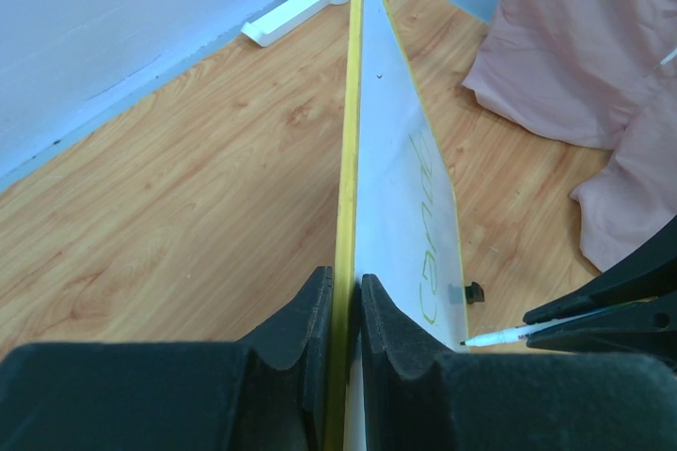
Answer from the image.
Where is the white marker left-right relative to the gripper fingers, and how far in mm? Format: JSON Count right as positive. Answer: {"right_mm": 112}
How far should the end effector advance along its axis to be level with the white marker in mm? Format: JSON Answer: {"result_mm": 42}
